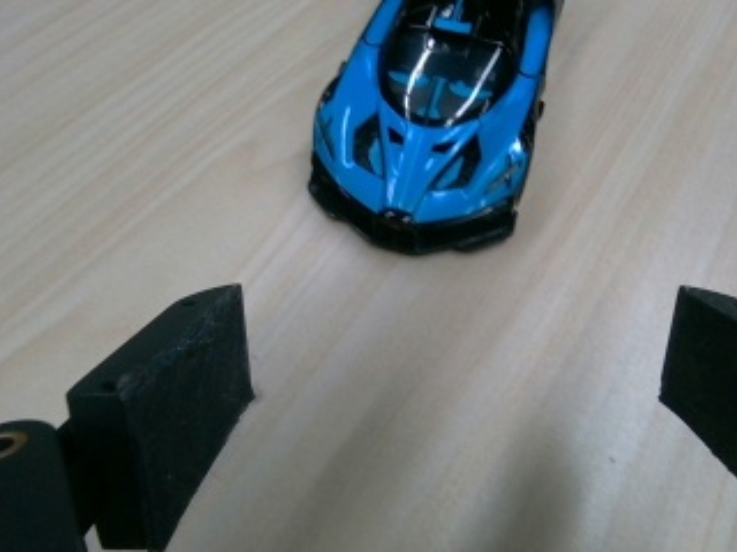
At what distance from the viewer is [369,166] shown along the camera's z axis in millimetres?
147

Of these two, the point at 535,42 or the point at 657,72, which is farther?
the point at 657,72

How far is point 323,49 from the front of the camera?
0.203 meters

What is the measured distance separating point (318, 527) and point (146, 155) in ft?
0.444

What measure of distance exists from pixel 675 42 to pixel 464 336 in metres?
0.161

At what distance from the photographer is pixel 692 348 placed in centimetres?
7.6

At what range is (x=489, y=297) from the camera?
0.146 metres

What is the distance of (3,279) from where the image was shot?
0.160m

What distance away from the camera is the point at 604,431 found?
0.411ft

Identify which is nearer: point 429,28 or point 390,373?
point 390,373

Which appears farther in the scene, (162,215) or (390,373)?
(162,215)

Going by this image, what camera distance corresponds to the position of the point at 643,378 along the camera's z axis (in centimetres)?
13.1

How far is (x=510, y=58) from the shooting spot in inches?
6.17

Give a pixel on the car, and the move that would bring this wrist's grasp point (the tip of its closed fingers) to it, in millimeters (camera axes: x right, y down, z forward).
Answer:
[431, 127], offset (-1, -52, 36)

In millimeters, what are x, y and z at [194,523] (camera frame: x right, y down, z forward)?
(-41, 59, 123)

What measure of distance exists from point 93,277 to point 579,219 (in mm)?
152

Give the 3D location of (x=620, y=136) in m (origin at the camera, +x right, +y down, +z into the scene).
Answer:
(0.091, -0.050, 0.172)

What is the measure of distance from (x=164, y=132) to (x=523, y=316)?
0.460 ft
